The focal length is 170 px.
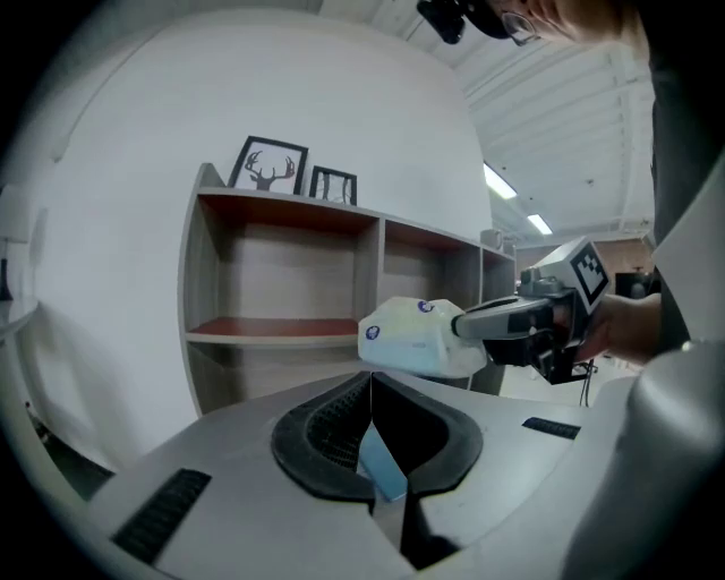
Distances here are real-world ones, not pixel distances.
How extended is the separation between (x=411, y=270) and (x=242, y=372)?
498 mm

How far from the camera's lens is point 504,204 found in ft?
7.982

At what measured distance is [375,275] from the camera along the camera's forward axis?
0.979 feet

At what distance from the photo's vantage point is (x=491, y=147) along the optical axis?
143.0cm

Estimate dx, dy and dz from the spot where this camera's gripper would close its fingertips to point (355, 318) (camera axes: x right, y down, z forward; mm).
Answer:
(-35, 15, 277)

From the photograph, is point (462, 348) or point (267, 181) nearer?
point (462, 348)

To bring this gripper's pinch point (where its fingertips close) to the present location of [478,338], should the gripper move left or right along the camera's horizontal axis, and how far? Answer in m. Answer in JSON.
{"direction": "right", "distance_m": 0.105}

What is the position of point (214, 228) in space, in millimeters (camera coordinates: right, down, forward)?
(-283, -113, 247)

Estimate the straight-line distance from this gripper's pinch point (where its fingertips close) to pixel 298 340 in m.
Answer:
0.172

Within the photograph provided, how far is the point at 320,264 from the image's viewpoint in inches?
14.91

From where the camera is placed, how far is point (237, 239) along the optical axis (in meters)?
0.305

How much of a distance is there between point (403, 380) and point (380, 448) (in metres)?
0.435

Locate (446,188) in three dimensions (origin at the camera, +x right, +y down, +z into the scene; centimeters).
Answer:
(29.0, -36.4, 53.6)

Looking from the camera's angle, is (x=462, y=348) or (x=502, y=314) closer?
(x=502, y=314)

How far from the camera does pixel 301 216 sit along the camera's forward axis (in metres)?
0.292

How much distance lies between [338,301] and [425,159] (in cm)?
56.4

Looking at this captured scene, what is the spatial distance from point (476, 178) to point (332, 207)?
759 millimetres

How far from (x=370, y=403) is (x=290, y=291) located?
1.022 ft

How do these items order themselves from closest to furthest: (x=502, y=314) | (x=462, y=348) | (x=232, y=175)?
1. (x=502, y=314)
2. (x=462, y=348)
3. (x=232, y=175)

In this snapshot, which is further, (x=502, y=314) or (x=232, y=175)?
(x=232, y=175)

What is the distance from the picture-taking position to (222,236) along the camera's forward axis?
0.940 feet

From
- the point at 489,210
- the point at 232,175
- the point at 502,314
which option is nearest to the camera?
the point at 502,314

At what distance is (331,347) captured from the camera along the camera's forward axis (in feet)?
1.280

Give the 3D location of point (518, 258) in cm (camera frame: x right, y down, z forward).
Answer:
(398.6, -79.7, 361.4)

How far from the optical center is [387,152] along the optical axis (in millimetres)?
439

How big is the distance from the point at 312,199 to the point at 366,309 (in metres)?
0.216

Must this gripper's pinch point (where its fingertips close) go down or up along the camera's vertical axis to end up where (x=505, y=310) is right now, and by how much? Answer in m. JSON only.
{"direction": "up", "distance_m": 0.032}
